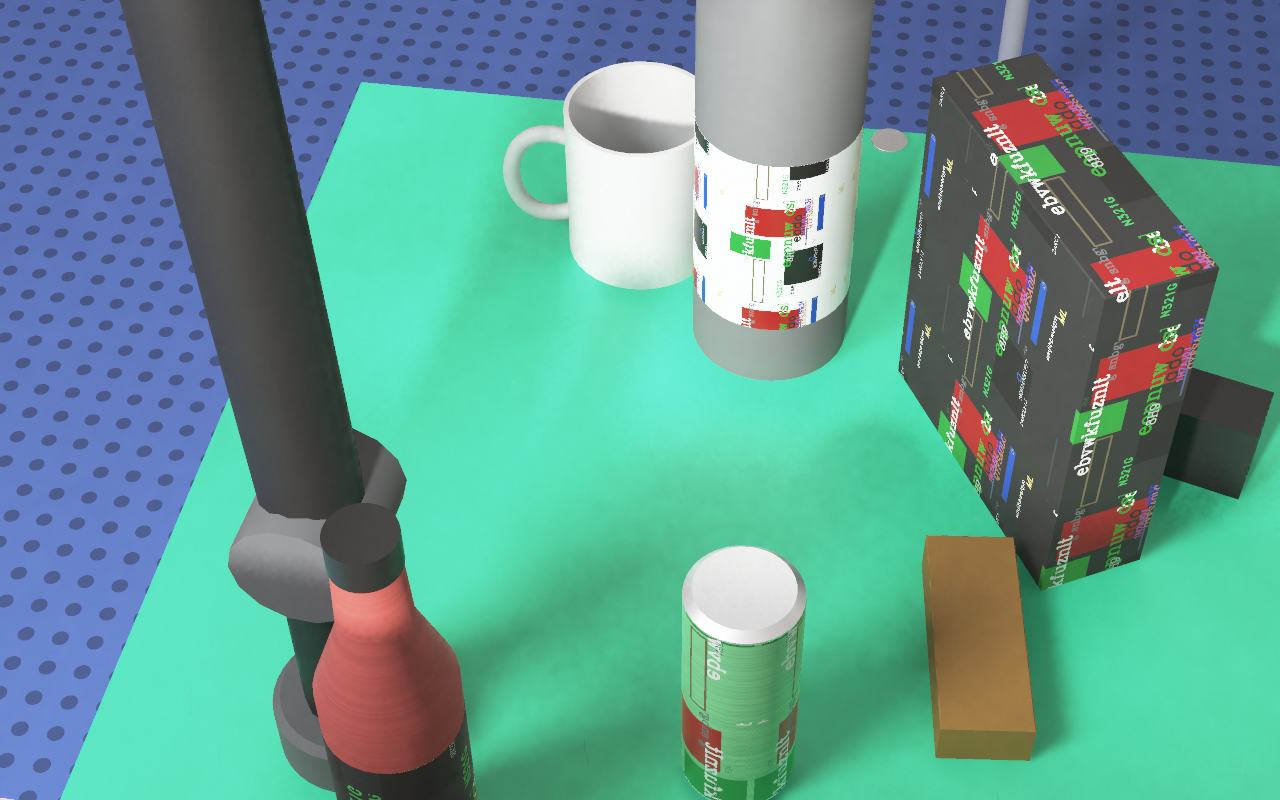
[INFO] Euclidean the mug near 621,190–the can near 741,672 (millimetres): 360
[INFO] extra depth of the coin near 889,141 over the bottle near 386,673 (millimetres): 480
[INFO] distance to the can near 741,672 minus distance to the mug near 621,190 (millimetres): -269
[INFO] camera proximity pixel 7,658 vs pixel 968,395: pixel 968,395
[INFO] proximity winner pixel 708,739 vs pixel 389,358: pixel 708,739
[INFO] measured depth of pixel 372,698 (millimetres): 773
